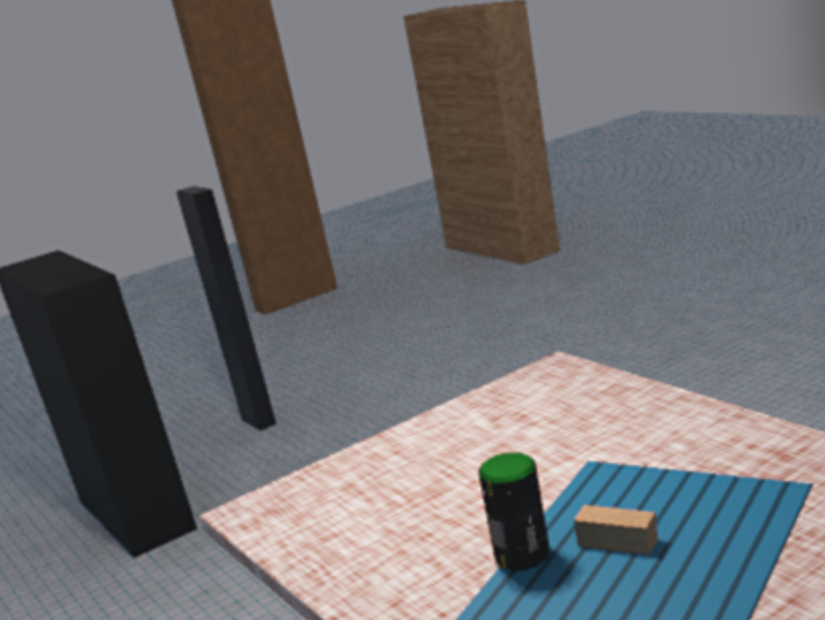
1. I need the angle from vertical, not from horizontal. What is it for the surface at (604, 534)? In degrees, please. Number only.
1
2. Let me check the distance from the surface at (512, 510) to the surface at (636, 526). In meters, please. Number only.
0.141
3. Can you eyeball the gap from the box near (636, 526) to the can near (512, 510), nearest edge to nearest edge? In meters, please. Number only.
0.032
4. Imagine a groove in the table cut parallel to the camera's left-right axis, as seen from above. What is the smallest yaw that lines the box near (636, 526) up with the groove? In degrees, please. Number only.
30
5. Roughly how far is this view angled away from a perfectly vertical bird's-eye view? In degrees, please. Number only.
72
